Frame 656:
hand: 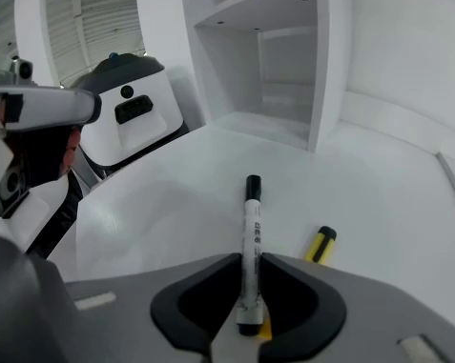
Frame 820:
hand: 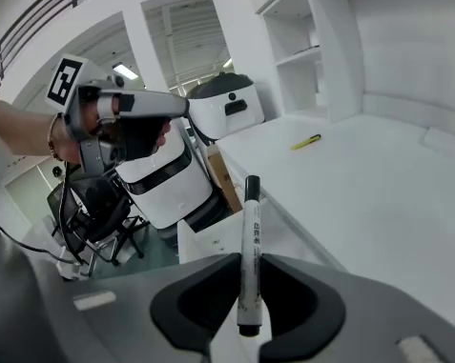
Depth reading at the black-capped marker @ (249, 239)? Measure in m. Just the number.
0.116

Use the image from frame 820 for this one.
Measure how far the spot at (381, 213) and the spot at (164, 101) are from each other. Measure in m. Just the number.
0.298

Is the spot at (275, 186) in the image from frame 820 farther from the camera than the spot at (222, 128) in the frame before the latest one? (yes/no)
No.

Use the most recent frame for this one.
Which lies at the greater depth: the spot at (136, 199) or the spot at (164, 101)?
spot at (136, 199)

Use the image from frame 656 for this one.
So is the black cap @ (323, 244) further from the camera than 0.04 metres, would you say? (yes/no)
Yes.

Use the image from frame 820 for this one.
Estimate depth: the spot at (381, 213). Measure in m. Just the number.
0.115

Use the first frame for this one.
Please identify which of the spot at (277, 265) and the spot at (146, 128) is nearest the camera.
spot at (277, 265)

